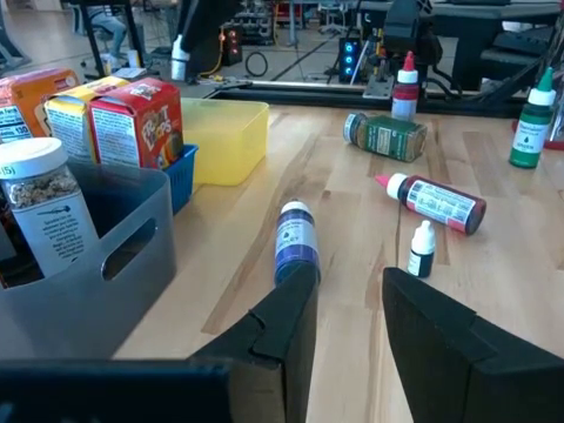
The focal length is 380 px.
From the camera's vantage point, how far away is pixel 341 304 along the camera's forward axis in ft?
0.89

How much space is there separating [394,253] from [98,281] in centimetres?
21.7

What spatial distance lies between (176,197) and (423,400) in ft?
1.16

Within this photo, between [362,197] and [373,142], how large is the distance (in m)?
0.16

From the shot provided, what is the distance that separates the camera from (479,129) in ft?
1.83

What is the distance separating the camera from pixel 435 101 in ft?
2.21

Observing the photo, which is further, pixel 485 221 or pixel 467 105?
pixel 467 105

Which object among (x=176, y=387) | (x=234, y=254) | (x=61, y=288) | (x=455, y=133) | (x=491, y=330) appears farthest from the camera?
(x=455, y=133)

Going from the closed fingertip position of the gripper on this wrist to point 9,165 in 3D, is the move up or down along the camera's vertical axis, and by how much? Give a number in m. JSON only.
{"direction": "up", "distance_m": 0.049}

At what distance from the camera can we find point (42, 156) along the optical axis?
0.27 m

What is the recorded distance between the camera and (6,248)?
1.138 feet

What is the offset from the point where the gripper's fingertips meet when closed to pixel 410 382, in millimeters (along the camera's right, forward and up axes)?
(9, -27, -18)

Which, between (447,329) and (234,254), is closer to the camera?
(447,329)

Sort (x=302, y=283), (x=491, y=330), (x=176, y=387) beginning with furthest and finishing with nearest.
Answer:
(x=302, y=283), (x=491, y=330), (x=176, y=387)

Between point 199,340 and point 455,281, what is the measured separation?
0.642ft

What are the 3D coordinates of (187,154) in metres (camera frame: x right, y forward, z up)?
(-0.096, 0.402, 0.059)

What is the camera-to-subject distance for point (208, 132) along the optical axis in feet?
1.41

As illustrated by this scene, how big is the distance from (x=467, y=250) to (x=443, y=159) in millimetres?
200

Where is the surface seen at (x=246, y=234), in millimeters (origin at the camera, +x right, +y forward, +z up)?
(-31, 347, -21)

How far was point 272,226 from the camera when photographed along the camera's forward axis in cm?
35.6

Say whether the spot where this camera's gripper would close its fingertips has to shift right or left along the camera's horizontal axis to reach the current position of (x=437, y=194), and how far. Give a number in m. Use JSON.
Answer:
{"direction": "right", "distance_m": 0.131}

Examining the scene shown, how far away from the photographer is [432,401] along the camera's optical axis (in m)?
0.07

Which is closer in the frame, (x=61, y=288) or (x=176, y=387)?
(x=176, y=387)

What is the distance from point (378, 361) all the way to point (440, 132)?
428 mm

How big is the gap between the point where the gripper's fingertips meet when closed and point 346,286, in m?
0.18

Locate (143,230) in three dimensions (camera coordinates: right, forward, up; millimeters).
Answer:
(-101, 290, -14)

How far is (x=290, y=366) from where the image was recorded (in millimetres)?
64
